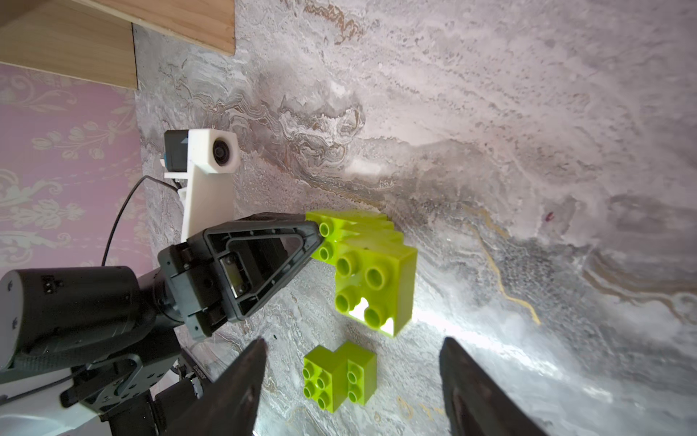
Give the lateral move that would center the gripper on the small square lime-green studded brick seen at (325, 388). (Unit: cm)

left 1.9

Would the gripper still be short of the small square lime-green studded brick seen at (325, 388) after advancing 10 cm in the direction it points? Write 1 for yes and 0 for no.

0

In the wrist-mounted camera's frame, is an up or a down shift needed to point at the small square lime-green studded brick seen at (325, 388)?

down

